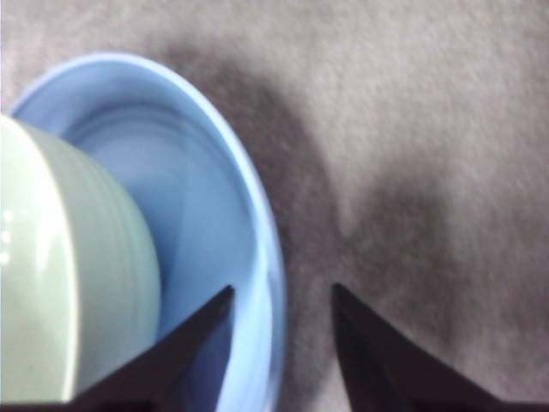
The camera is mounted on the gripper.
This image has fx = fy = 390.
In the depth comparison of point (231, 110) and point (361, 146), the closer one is point (361, 146).
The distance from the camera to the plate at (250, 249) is 14.0 centimeters.
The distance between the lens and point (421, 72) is 12.3 centimeters.
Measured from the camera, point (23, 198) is 16.4 centimeters away.
